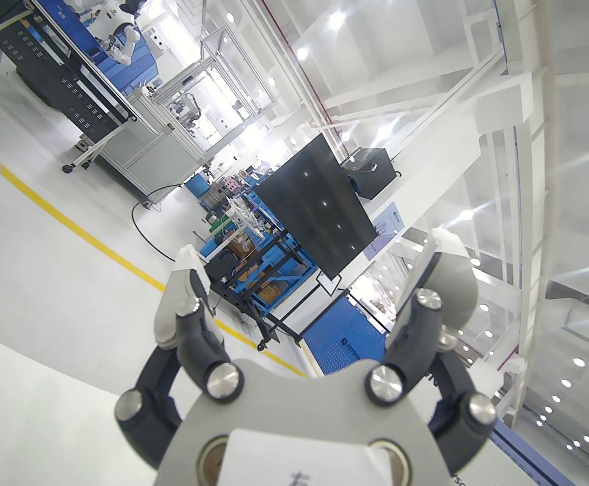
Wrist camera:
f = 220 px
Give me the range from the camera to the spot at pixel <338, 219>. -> 2.37m
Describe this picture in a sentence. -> A tilted view from a two-fingered gripper shows a bright, white industrial hall with a large dark screen on a stand, cluttered carts, a framed enclosure and a line on the floor.
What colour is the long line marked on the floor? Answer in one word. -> Yellow
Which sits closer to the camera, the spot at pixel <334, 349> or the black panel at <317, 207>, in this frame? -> the black panel at <317, 207>
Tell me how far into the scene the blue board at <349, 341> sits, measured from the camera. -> 3.03m
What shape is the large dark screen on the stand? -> It is a flat rectangle.
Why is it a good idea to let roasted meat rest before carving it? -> Resting helps the meat hold on to its juices, so less runs out when it is cut.
